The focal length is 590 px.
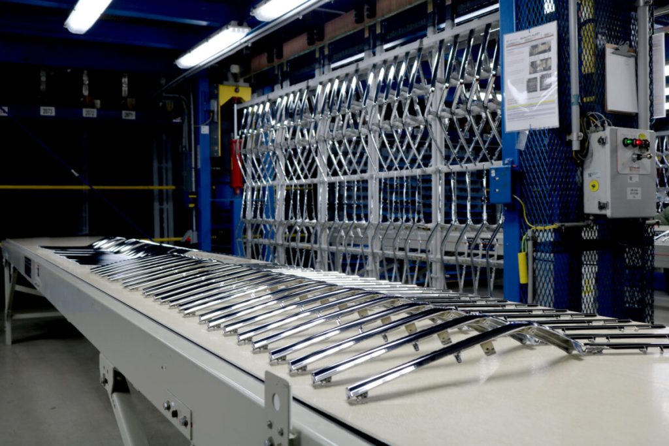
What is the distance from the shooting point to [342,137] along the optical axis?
5.58 m

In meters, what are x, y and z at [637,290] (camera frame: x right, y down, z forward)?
(1.69, 0.38, 3.26)

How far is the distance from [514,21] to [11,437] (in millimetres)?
3470

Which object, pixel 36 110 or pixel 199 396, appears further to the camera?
pixel 36 110

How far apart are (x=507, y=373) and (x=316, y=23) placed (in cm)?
571

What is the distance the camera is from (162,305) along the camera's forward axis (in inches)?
71.3

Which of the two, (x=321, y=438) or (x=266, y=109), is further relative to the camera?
(x=266, y=109)

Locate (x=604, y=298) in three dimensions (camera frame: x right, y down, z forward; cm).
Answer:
(149, 41, 323)

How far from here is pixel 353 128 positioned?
18.0 ft

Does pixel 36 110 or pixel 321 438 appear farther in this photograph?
pixel 36 110

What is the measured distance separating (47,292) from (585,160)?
2.84 metres

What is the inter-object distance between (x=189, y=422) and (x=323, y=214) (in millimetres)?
4868

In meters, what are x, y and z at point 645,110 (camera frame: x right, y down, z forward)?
(1.69, -0.61, 3.19)

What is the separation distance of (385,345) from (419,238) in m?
3.86

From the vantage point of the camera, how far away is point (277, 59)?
22.4 ft

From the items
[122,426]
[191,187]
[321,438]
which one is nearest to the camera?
[321,438]

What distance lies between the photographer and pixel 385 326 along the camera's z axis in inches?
48.8

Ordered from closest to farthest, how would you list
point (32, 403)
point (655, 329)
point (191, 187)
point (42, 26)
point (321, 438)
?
point (321, 438) → point (655, 329) → point (32, 403) → point (42, 26) → point (191, 187)

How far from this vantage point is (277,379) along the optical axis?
2.70 feet

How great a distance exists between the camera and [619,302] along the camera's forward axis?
3.26m

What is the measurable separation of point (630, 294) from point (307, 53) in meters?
4.50

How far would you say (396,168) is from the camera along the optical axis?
209 inches

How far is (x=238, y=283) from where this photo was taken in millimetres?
2041
